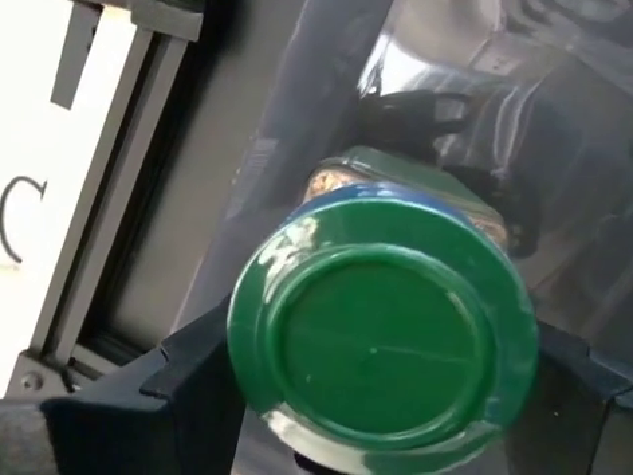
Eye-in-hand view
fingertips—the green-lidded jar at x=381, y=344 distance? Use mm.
Close to 42 mm.
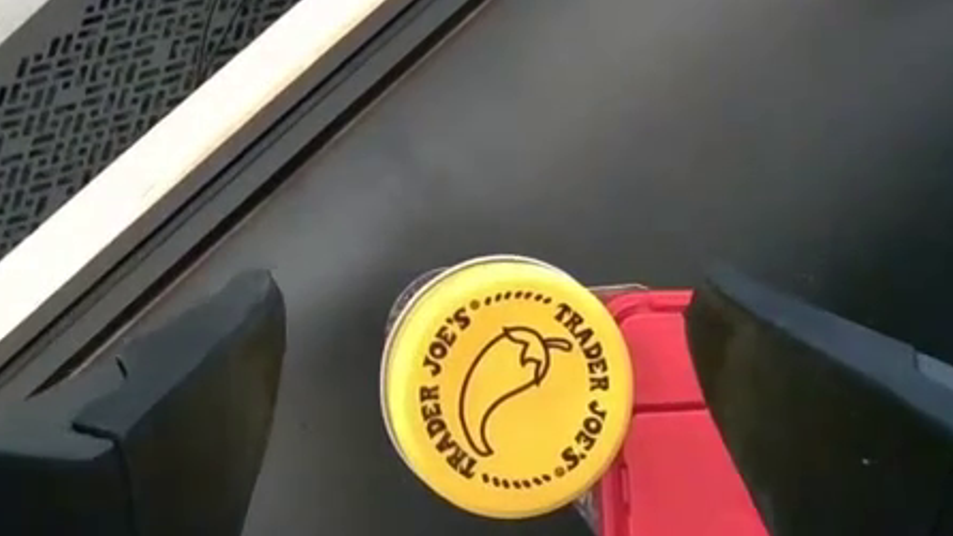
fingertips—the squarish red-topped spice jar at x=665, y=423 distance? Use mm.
Close to 75 mm.
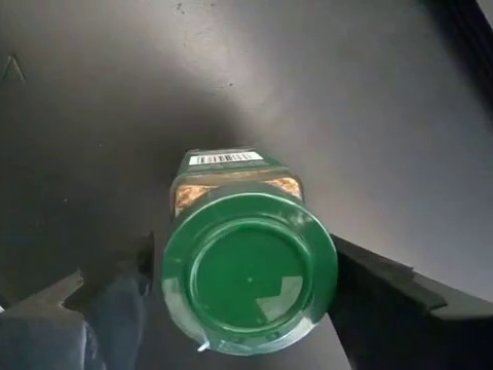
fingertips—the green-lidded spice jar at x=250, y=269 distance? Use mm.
Close to 29 mm.
